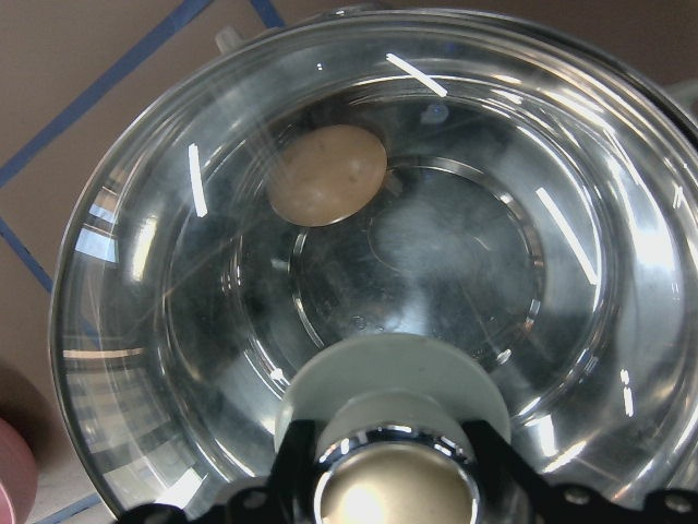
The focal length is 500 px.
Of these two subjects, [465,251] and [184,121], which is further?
[465,251]

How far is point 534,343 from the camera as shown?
0.269m

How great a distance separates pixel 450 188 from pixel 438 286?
55 mm

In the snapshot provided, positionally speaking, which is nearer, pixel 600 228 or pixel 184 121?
pixel 184 121

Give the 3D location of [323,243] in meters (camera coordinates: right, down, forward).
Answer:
(-0.018, -0.008, 0.276)

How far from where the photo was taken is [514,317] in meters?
0.274

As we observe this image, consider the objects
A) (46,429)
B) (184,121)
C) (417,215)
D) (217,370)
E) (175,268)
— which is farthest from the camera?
(46,429)

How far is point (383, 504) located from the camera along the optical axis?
0.405ft

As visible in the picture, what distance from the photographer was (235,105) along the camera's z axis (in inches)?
7.18

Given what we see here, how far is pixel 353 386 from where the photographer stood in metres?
0.151

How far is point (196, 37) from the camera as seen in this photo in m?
0.289

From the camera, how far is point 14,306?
0.371 metres

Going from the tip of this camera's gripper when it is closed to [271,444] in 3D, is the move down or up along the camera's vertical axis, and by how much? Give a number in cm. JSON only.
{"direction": "down", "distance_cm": 3.1}

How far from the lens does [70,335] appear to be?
189 millimetres

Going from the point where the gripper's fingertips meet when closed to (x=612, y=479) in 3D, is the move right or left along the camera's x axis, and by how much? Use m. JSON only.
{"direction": "right", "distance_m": 0.097}

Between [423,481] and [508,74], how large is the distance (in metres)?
0.128

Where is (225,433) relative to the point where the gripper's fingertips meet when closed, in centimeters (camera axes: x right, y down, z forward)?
(-7.3, 2.3, 7.9)

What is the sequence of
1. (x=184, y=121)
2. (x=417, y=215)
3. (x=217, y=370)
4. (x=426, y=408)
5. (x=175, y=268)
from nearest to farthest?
(x=426, y=408)
(x=184, y=121)
(x=175, y=268)
(x=217, y=370)
(x=417, y=215)

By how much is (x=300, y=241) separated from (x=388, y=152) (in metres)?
0.068

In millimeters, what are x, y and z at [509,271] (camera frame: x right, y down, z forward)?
(82, 7, 269)

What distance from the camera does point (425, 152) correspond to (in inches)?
9.71

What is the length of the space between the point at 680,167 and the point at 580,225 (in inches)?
3.04

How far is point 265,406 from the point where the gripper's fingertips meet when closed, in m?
0.113

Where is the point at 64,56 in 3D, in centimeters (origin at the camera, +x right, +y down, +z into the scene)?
(-17.7, -12.3, 30.5)

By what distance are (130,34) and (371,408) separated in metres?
0.271

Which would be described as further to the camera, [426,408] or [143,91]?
[143,91]

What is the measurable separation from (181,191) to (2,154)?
0.217 m
